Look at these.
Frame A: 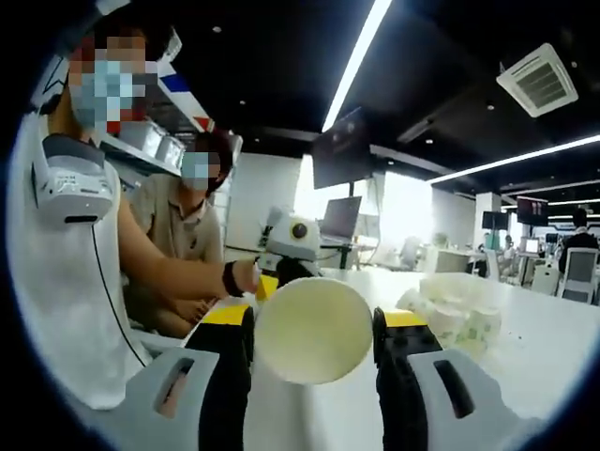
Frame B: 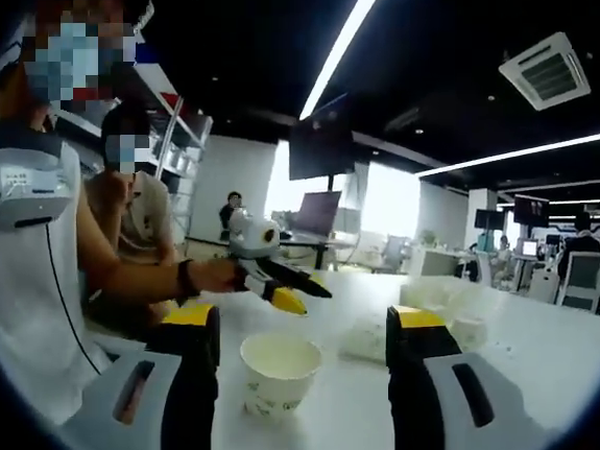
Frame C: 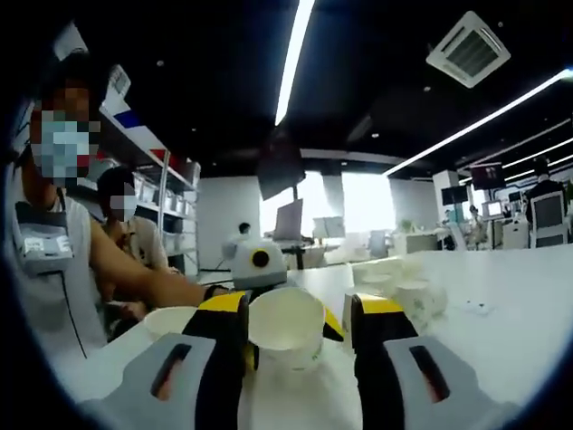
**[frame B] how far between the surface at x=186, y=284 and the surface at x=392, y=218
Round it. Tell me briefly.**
About 5.5m.

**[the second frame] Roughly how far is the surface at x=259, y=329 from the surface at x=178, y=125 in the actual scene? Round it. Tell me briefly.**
Close to 2.7m.

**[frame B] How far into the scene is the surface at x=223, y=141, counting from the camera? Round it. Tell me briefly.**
About 4.6m.

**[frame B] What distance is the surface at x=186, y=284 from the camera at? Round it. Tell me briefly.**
0.4m, roughly.

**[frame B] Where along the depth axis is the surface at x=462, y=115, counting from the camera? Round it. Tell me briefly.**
Looks like 2.5m.

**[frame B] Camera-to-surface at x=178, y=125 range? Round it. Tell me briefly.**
It's roughly 2.2m from the lens.

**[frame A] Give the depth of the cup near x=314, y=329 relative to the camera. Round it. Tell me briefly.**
About 0.1m.

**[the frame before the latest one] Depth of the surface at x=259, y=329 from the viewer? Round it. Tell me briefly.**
0.4m or so.

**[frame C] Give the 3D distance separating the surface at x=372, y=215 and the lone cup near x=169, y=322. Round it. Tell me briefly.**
About 5.6m, straight-line.

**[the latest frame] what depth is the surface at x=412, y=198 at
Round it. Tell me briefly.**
The surface at x=412, y=198 sits about 5.4m away.

